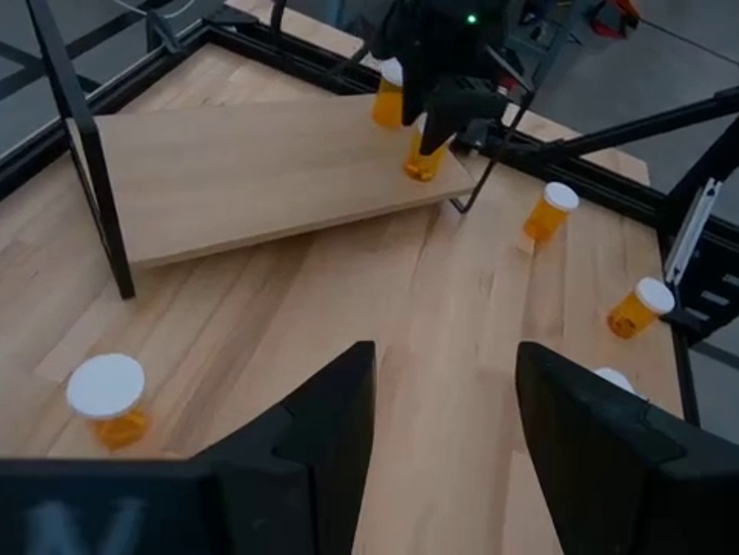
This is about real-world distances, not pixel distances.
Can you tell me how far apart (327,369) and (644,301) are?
0.547m

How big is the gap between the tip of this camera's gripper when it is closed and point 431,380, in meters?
0.379

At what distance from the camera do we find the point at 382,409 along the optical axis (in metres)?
0.446

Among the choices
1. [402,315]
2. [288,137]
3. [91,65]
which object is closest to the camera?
[402,315]

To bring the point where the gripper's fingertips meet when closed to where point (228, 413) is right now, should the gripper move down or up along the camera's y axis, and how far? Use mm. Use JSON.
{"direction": "down", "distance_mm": 91}

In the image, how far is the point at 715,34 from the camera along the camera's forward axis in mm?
4071

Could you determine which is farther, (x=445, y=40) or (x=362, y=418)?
(x=445, y=40)

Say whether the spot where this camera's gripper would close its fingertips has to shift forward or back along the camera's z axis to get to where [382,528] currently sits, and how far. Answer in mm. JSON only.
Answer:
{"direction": "forward", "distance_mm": 276}

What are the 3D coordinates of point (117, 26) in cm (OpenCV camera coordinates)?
(-104.1, -103.9, 215.0)

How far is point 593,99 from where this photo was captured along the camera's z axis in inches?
113.31

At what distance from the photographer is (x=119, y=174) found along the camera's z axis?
1.575 ft

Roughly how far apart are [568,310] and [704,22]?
511.0 centimetres

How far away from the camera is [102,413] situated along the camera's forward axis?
0.327 meters

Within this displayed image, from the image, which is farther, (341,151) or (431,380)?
(341,151)

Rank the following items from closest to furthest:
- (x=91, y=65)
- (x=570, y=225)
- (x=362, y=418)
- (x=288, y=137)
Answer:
1. (x=362, y=418)
2. (x=288, y=137)
3. (x=570, y=225)
4. (x=91, y=65)

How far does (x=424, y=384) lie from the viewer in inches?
18.53

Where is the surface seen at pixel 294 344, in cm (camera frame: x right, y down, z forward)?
(-6.8, 6.2, 46.6)

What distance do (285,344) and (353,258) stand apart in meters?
0.132

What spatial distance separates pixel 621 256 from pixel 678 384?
0.197m

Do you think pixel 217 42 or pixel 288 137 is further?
pixel 217 42

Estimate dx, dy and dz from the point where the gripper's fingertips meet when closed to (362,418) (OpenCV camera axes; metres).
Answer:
(-0.020, 0.004, -0.022)

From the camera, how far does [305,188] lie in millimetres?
531

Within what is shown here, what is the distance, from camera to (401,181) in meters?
0.578

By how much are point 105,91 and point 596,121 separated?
2.737 meters

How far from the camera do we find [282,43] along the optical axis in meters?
0.759

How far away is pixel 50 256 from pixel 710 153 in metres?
0.780

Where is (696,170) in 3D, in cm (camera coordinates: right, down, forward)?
(45.9, -15.0, 66.2)
